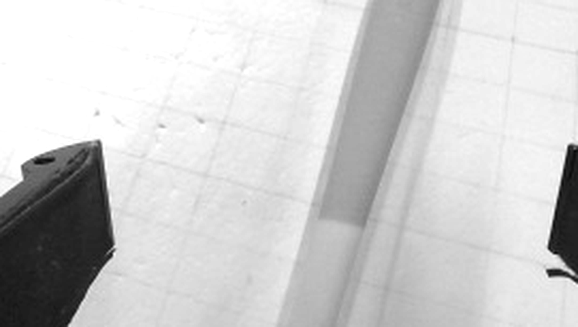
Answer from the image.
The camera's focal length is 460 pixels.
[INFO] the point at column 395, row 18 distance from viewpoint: 15.6 cm
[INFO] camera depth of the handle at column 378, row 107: 14.7 cm
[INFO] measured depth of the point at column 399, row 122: 15.1 cm
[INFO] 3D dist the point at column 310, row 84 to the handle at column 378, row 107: 3.1 cm
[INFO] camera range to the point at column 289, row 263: 14.8 cm
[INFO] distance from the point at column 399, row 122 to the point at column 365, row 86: 1.6 cm
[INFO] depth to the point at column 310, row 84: 16.8 cm
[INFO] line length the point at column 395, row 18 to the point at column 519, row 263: 8.8 cm
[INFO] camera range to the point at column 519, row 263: 14.6 cm
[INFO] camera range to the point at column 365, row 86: 15.0 cm
